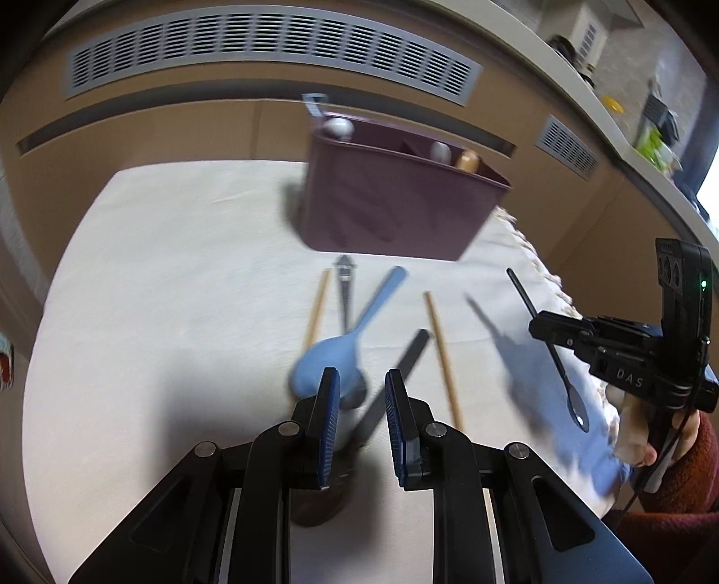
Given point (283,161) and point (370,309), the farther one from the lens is point (283,161).
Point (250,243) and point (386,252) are 0.125m apart.
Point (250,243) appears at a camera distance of 0.225m.
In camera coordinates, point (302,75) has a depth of 0.244m.
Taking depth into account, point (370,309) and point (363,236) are 0.068m apart.
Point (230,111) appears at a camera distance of 0.256m.
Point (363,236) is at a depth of 0.236m.
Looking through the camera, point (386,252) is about 0.259m away.
